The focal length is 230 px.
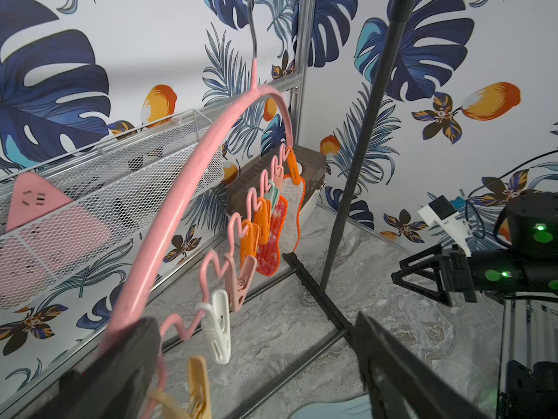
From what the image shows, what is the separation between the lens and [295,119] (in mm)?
853

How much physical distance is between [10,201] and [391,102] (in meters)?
0.810

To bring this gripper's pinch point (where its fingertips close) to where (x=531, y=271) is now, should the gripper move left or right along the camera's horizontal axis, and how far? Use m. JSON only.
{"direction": "right", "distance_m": 0.332}

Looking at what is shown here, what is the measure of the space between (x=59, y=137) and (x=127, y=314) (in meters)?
0.420

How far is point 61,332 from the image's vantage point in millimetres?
492

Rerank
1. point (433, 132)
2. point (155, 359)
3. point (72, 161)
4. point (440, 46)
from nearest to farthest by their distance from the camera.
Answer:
point (155, 359)
point (72, 161)
point (440, 46)
point (433, 132)

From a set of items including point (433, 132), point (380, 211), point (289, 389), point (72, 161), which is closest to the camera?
point (72, 161)

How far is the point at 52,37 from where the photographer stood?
285 mm

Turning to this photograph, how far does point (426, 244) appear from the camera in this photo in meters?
0.811

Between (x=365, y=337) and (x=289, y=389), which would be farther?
(x=289, y=389)

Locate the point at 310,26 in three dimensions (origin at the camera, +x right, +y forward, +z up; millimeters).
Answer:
(90, 678, 505)

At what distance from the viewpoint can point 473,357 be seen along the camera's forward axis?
0.593 m

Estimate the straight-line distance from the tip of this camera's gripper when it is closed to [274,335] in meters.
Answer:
0.536

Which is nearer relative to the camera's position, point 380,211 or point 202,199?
point 202,199

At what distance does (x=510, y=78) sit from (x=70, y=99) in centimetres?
81.7

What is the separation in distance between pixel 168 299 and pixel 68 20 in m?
0.572

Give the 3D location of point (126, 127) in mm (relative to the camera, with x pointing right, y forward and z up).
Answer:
(-292, 415, 147)

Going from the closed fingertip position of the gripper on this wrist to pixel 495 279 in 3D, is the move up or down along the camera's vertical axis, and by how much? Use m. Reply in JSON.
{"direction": "down", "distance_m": 0.044}

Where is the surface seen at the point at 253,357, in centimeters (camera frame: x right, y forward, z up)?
(-6.1, 54.2, -31.3)

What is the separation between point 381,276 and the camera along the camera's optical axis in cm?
72.2

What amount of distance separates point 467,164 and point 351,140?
30.3 centimetres

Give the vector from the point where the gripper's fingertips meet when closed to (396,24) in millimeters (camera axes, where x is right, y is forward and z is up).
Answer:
(135, 161, 234)

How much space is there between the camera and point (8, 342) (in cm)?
41.3

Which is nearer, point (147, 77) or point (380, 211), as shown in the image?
point (147, 77)

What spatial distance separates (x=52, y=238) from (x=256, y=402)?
0.459 m

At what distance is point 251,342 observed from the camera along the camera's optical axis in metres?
0.563

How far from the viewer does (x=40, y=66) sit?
28.7cm
